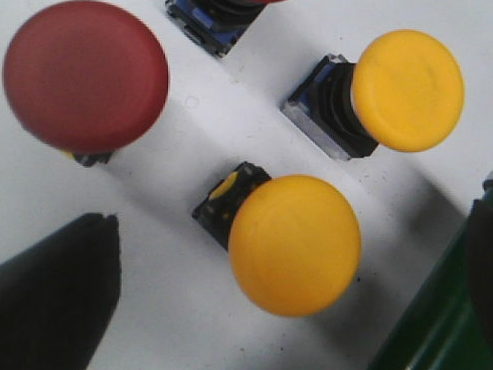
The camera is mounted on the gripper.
Question: Suppose the picture is reflected across a vertical line. Would the red button at (87, 68) then sit to the left or right of the yellow button at (295, 239)? Answer in JSON.
Answer: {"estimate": "right"}

Question: If I add a logo on one half, which half keeps it off the red button at (87, 68), right or left? Answer in JSON.
Answer: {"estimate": "right"}

Question: If a loop walks image rows from top to bottom, which of the red button at (87, 68) or the yellow button at (295, 239) does it hit last? Answer in JSON.
Answer: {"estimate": "the yellow button"}

